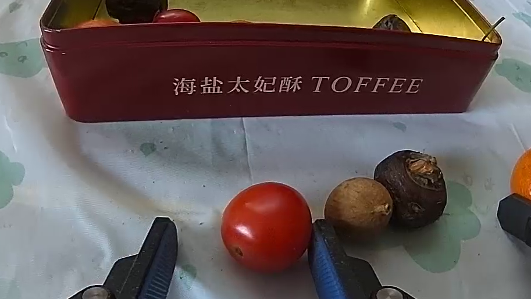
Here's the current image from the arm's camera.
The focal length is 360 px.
Which way do you tap the small tan round fruit near (x=360, y=203), right or left in this view, to close the gap between it and the tomato near (x=266, y=227)?
Left.
If the photo were rotated a quarter turn clockwise, would the small tan round fruit near (x=360, y=203) end up nearer the top or bottom?
Bottom.
If the tomato near (x=266, y=227) and the dark wrinkled fruit near (x=412, y=175) traded places in a tray, with the dark wrinkled fruit near (x=412, y=175) moving to where the tomato near (x=266, y=227) is, which way in the image would the dark wrinkled fruit near (x=412, y=175) move, right or left?
Left.
If the photo were rotated 360 degrees, which side would the dark wrinkled fruit near (x=412, y=175) end up on, right or left?
Right.
